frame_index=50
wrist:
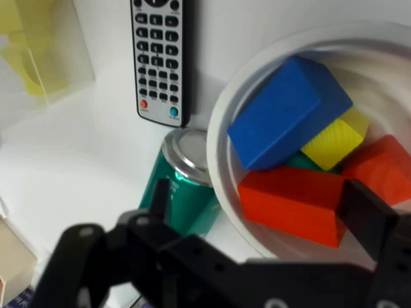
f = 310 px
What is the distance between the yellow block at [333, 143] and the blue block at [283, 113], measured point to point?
4.2 cm
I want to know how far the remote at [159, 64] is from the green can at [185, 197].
10.0 cm
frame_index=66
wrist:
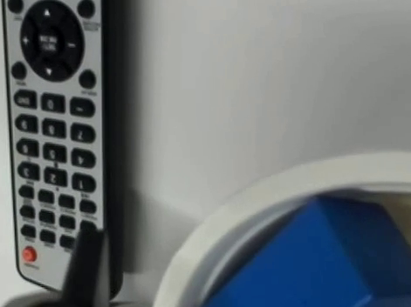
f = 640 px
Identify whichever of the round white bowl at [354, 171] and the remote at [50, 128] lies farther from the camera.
the remote
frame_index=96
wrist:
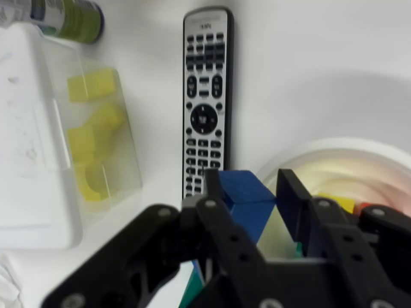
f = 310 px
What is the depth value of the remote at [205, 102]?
29.6 cm
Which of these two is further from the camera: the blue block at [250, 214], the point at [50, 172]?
the point at [50, 172]
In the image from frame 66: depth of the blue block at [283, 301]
16.0 cm
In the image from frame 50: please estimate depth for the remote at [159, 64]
23.2 cm
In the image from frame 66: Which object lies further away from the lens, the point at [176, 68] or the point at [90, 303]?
the point at [176, 68]
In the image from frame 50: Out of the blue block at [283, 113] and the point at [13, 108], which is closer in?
the blue block at [283, 113]
